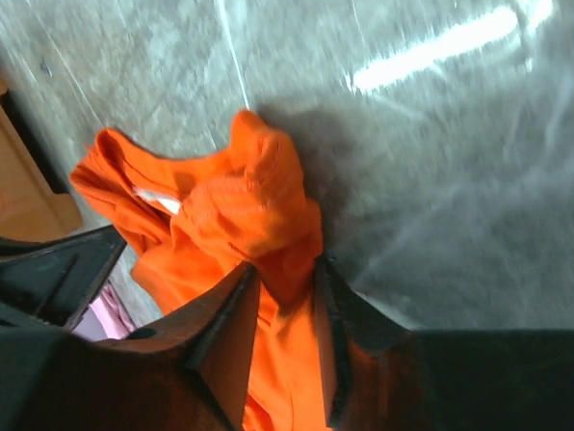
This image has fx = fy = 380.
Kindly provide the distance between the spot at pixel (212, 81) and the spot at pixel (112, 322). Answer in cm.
approximately 56.7 centimeters
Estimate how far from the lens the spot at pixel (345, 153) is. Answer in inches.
approximately 4.5 inches
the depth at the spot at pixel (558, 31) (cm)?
approximately 6.5 centimeters
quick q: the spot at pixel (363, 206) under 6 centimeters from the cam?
no
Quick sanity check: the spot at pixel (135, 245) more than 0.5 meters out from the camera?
no
